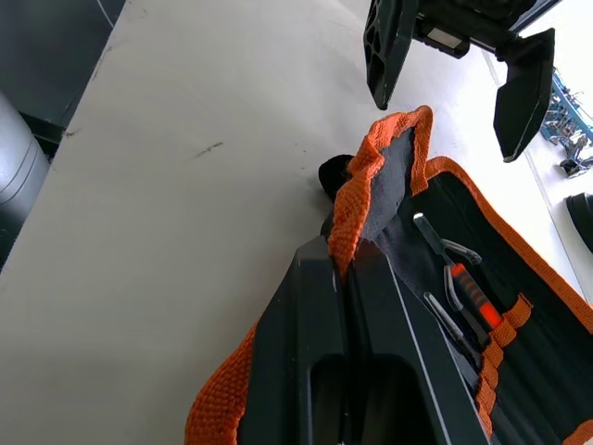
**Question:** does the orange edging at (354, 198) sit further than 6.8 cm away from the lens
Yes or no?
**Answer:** Yes.

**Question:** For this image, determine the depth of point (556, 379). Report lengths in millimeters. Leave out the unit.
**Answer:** 176

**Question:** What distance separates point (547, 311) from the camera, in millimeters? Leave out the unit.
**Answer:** 189

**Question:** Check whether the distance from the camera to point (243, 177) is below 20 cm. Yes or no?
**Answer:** Yes.

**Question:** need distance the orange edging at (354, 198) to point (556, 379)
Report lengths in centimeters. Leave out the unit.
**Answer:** 16.4

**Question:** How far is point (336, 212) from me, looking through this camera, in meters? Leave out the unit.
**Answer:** 0.092

